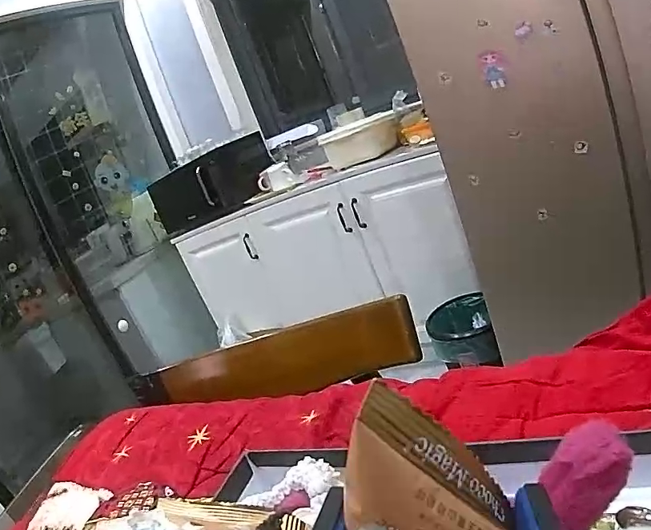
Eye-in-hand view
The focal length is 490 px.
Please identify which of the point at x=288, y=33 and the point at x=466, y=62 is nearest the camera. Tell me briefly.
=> Closer: the point at x=466, y=62
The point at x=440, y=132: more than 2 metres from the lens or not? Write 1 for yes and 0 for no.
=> 0
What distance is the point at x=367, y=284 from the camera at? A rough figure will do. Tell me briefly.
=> The depth is 1.8 metres.
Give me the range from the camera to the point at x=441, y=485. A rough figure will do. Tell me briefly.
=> Roughly 0.1 metres from the viewpoint.
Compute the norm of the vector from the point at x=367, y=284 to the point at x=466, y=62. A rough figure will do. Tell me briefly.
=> I'd say 1.0 metres.
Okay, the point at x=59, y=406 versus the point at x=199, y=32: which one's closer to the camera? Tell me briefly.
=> Closer: the point at x=59, y=406
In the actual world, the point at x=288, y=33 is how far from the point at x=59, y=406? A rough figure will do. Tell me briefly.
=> Best guess: 1.8 metres.
